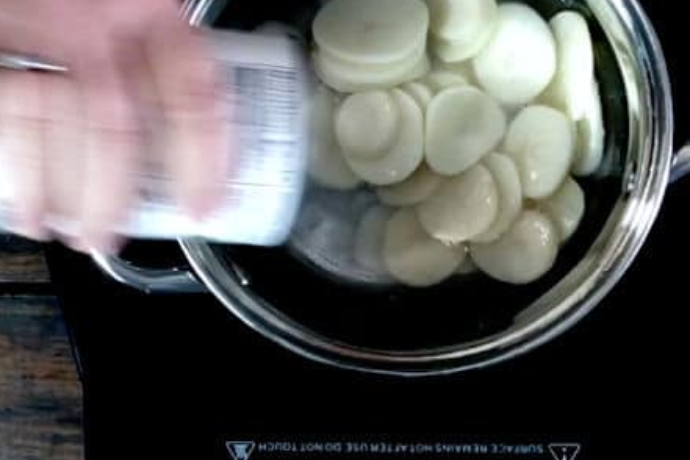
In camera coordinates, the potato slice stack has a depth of 74.6 centimetres.
